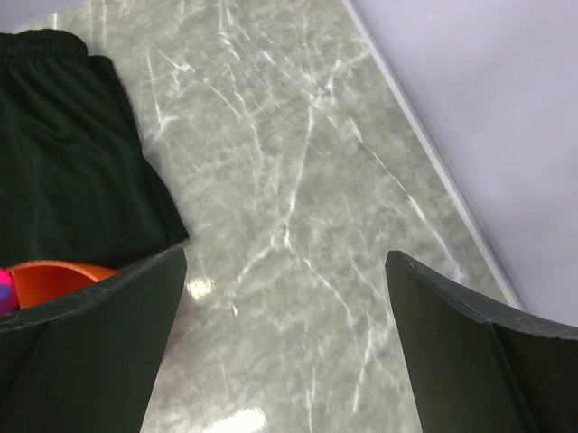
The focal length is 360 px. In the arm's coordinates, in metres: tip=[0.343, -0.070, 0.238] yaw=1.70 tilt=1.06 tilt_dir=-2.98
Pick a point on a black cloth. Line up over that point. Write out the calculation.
Black cloth: at (83, 198)
Going straight down, the gripper lands at: (305, 272)
Offset right in the picture ≈ -0.231 m
Offset up in the picture ≈ 0.074 m
Picture right, in the arm's axes = (cos(yaw), sin(yaw)) = (cos(1.70), sin(1.70)) = (-0.129, 0.992)
Picture up, in the arm's axes = (-sin(yaw), cos(yaw)) = (-0.992, -0.129)
Move = offset right × picture right + offset up × picture up = -0.231 × (-0.129, 0.992) + 0.074 × (-0.992, -0.129) = (-0.044, -0.239) m
Goal = tip + move = (0.343, -0.070) + (-0.044, -0.239) = (0.299, -0.309) m
Distance to move = √((-0.044)² + (-0.239)²) = 0.243 m
Already lined up (within 0.02 m)? 0.243 ≥ 0.02, so no
